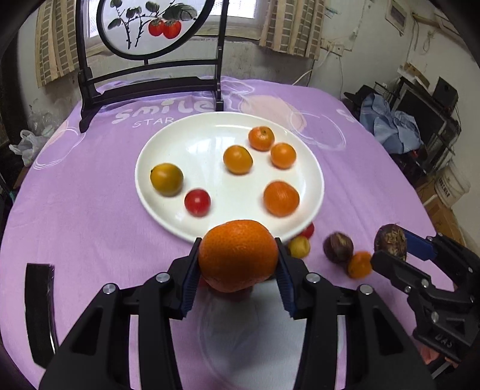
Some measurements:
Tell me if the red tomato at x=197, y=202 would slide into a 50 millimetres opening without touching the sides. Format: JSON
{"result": true}
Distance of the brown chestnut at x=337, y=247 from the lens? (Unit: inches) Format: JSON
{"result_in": 7.6}
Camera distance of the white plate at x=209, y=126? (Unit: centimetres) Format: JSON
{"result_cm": 30.5}
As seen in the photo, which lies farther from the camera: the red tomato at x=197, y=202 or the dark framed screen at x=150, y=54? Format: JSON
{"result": "dark framed screen"}
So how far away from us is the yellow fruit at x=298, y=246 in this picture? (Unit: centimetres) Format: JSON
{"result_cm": 18.7}
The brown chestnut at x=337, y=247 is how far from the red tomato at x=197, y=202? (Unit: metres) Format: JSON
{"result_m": 0.172}
